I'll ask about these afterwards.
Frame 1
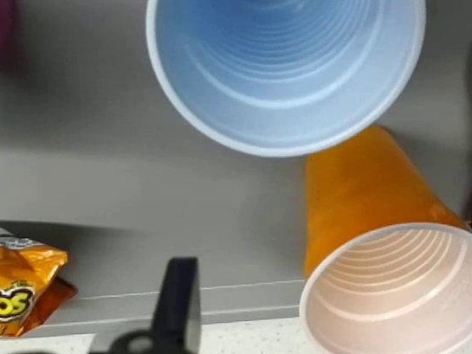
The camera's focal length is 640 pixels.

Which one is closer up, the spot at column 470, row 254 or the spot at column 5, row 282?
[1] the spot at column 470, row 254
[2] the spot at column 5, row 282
[1] the spot at column 470, row 254

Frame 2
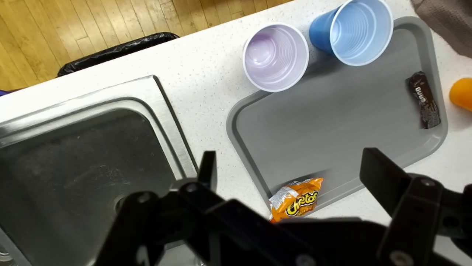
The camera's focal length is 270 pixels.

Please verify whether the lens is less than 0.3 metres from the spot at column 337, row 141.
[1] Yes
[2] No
[2] No

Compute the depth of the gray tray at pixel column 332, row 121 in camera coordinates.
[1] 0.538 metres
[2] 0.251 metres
[1] 0.538 metres

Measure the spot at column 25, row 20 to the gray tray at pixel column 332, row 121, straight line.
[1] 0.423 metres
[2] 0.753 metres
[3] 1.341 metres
[3] 1.341 metres

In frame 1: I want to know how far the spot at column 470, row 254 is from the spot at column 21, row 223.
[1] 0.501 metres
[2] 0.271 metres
[2] 0.271 metres

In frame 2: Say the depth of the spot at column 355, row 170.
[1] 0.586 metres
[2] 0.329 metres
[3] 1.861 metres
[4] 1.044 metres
[1] 0.586 metres

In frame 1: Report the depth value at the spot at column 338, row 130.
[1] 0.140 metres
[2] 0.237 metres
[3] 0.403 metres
[2] 0.237 metres

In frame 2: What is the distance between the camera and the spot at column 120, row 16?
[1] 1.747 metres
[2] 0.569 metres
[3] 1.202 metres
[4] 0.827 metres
[3] 1.202 metres

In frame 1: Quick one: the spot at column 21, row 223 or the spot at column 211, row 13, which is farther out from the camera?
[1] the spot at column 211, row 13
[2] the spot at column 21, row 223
[2] the spot at column 21, row 223

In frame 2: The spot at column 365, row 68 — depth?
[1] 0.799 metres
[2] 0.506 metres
[2] 0.506 metres

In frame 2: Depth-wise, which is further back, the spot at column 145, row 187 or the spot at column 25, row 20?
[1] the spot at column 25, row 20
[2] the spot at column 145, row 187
[1] the spot at column 25, row 20

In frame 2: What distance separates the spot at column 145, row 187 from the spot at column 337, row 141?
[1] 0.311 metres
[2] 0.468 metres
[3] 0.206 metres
[2] 0.468 metres

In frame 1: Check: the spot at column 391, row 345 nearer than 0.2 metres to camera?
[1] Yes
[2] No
[2] No

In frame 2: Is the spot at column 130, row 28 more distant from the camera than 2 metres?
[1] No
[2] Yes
[1] No

